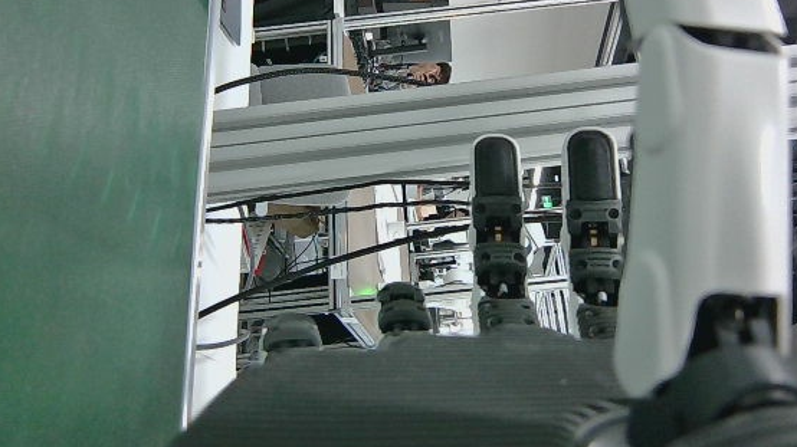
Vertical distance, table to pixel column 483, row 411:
98 mm
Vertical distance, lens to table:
92 mm
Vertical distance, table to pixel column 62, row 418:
0 mm
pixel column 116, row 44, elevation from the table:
0 mm
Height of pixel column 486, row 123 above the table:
148 mm
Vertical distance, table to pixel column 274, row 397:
70 mm
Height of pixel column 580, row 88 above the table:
214 mm
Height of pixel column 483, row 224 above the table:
118 mm
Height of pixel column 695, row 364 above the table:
125 mm
